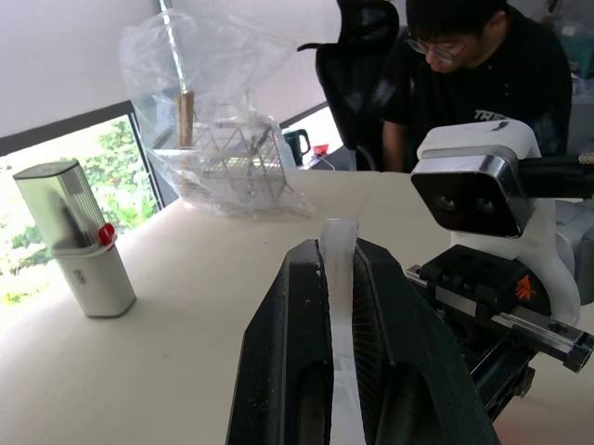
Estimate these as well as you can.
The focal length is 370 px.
Estimate how far from the lens the person at 483,75 is. Answer in meters.
It's about 0.876 m away.
Let me check the distance from the person at 483,75 to the point at 19,142. Answer in meters.
Close to 1.015 m.
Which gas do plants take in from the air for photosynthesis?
Plants take in carbon dioxide for photosynthesis.
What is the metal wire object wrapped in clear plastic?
It looks like a wire basket or rack.
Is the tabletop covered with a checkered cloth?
No, the tabletop is plain and pale.
Relative to the camera, is the point at 551,121 farther off than the point at 302,301? Return a boolean.
True
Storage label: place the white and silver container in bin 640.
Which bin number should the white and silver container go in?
It should go in bin 640.
Can you tell me which is farther away, the point at 433,197 or the point at 518,164?
The point at 433,197.
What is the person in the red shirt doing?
The shirt is black; they're looking down.
